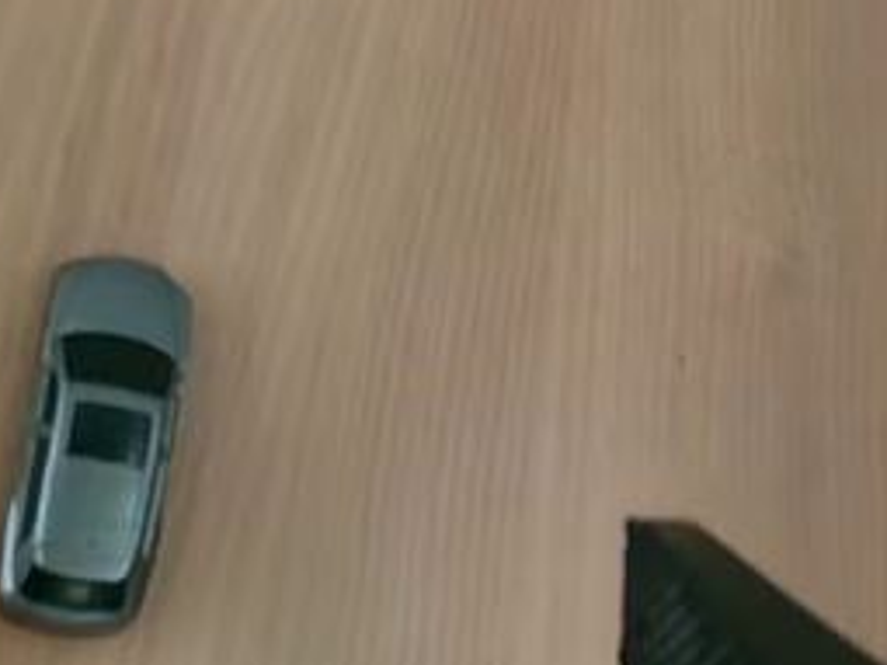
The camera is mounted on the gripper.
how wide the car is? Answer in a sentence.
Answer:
The physical width of the car comes out to 2.5 cm.
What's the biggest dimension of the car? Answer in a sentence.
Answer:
In the real world, the longest dimension of the car is about 6.6 cm.
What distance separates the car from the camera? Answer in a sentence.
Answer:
Along the camera's viewing axis, the car is 22.3 cm out.
